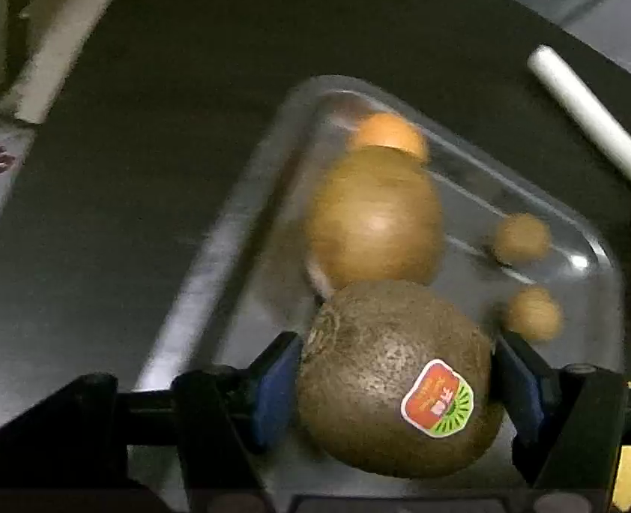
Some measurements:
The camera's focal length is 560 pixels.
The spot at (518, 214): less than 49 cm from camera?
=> yes
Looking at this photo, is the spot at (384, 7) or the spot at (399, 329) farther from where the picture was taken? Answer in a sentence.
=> Of the two, the spot at (384, 7) and the spot at (399, 329), the farther is the spot at (384, 7).
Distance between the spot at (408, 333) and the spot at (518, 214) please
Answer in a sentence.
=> The estimated distance from the spot at (518, 214) to the spot at (408, 333) is 15.1 cm.
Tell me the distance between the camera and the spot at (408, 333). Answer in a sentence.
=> The estimated depth of the spot at (408, 333) from the camera is 14.0 cm.
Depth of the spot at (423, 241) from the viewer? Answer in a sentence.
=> The estimated depth of the spot at (423, 241) from the camera is 19.7 cm.
